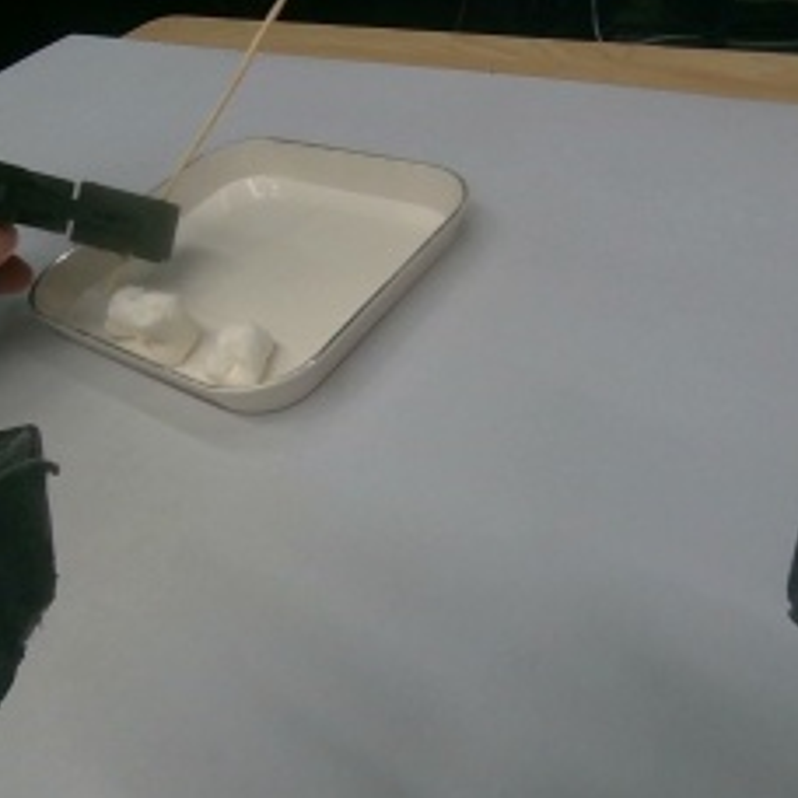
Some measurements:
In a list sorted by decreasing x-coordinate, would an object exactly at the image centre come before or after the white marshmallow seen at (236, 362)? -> before
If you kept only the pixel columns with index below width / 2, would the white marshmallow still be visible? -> yes
